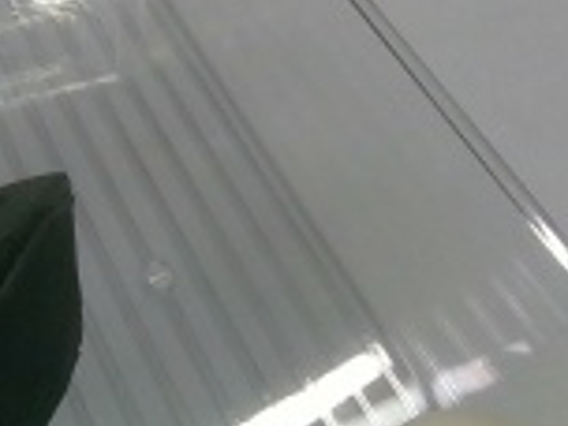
distance pixel <364, 330> to pixel <274, 308> (centimeters): 2.4
estimated depth of pixel <521, 24> (centimeters): 29.3
sensor-to-pixel <528, 136> distance (centimeters): 26.3
more distant: pixel <274, 308> or pixel <226, 57>: pixel <226, 57>
